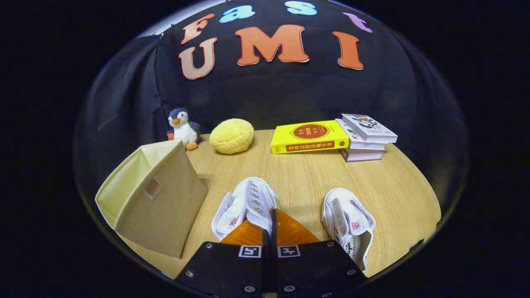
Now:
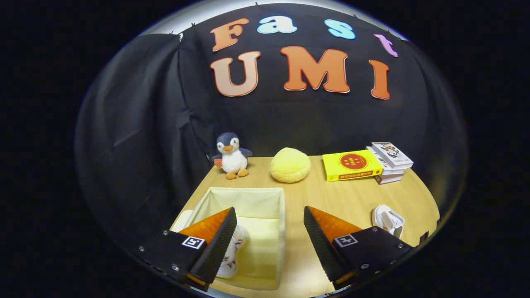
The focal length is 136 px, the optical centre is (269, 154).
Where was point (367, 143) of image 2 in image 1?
[337, 115]
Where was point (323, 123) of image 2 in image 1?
[281, 95]
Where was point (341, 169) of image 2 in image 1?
[291, 139]
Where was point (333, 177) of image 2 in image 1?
[279, 148]
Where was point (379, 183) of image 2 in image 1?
[346, 159]
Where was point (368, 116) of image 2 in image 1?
[336, 86]
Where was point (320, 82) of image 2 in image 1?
[274, 54]
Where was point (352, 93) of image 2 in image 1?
[313, 63]
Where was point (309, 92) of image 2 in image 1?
[263, 64]
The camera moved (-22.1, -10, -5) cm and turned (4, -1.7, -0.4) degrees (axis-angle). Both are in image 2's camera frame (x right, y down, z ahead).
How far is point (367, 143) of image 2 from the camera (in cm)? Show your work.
In image 1: (337, 115)
Lens distortion: too large to triangulate
Estimated depth ≈ 70.5 cm
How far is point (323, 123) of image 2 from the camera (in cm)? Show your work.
In image 1: (281, 95)
Lens distortion: too large to triangulate
Estimated depth ≈ 71.0 cm
